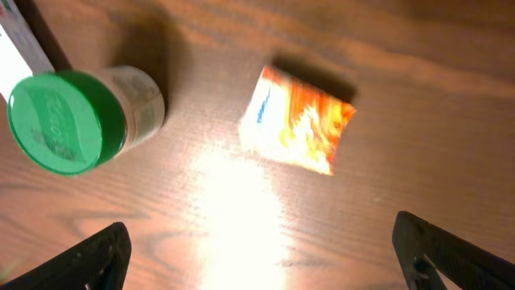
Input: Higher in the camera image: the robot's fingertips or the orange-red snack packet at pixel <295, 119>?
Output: the orange-red snack packet at pixel <295, 119>
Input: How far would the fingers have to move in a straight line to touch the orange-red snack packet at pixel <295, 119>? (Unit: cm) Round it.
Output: 11 cm
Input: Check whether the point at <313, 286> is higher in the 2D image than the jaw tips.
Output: no
